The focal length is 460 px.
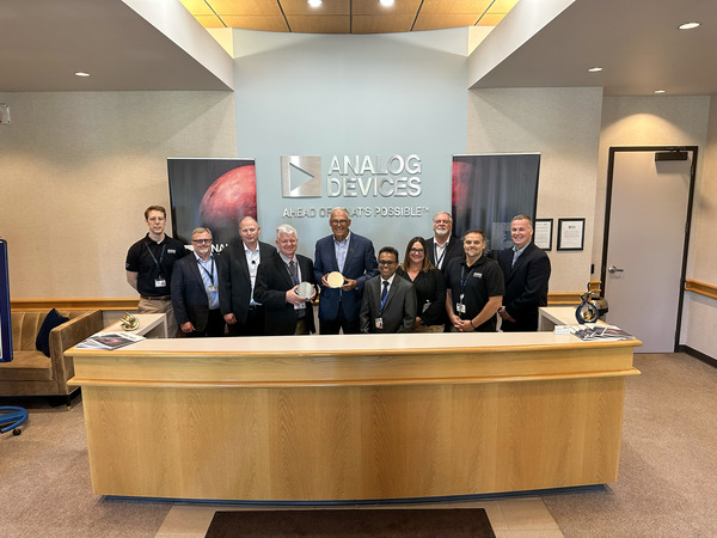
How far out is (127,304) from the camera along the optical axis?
517 cm

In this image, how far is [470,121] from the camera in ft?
16.5

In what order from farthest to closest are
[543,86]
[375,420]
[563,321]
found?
[543,86]
[563,321]
[375,420]

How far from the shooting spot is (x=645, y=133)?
216 inches

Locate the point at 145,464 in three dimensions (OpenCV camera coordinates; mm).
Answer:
(-1278, 1171, 2785)

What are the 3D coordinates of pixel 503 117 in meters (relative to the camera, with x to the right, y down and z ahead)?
(1.56, -1.62, 4.99)

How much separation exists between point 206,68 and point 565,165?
149 inches

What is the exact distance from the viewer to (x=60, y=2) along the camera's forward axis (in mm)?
2635

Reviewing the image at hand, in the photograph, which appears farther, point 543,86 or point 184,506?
point 543,86

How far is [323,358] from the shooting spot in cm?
262

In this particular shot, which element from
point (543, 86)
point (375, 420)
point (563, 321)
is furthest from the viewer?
point (543, 86)

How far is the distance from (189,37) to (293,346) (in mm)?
2685

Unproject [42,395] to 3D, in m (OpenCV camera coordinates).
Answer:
(-2.91, 1.16, 4.27)

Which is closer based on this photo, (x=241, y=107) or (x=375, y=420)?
(x=375, y=420)

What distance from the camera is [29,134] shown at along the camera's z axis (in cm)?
493

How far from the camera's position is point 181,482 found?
9.14ft

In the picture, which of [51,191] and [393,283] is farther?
[51,191]

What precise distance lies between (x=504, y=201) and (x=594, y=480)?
2.88 meters

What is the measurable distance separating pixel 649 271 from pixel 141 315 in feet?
18.5

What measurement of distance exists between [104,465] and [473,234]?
2.99m

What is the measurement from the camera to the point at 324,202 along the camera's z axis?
513 centimetres

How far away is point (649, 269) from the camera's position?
5672 millimetres

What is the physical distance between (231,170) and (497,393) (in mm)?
3516
